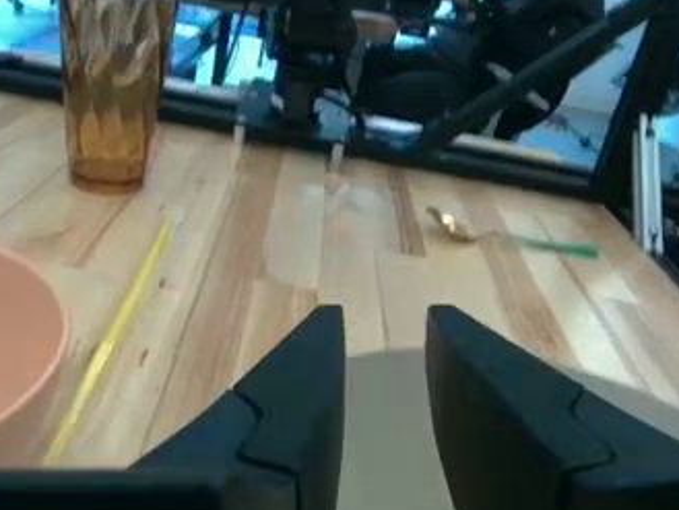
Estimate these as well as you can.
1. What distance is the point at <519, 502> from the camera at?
7.1 centimeters
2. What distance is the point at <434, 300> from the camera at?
50.1 centimeters
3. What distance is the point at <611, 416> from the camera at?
7.0 centimeters
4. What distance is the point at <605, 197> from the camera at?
76.7 centimeters
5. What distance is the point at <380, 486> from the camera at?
32.5 centimeters
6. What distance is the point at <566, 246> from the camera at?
64.3 centimeters
